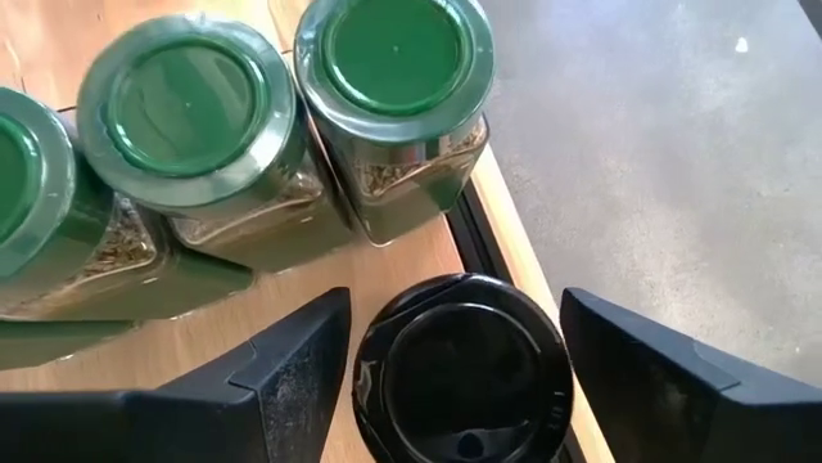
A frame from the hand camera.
- how far to the black-lidded spice jar from the fingertips
I need it in cm.
- 2.5 centimetres
